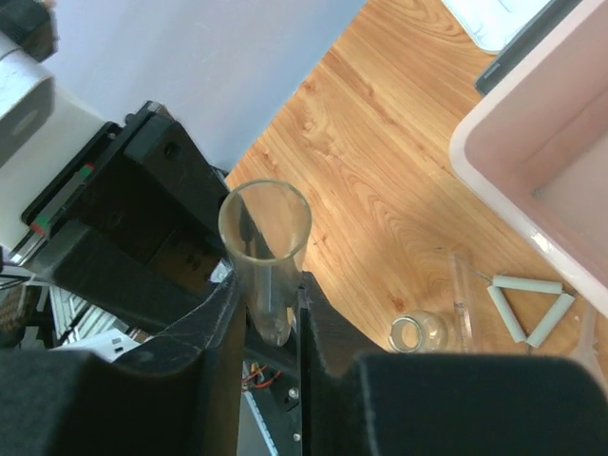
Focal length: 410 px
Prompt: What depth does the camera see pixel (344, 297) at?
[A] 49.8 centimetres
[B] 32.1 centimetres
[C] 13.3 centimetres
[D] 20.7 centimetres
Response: A

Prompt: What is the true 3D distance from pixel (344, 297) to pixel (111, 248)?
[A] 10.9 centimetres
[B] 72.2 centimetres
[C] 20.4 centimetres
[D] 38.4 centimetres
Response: D

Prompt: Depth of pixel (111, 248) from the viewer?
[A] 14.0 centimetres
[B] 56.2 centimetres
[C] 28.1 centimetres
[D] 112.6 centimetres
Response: A

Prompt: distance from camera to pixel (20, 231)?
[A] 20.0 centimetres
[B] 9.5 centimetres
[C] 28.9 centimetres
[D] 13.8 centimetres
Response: D

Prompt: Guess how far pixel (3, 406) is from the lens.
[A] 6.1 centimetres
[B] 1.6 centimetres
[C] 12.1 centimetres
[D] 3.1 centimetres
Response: D

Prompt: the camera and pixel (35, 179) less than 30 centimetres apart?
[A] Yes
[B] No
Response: A

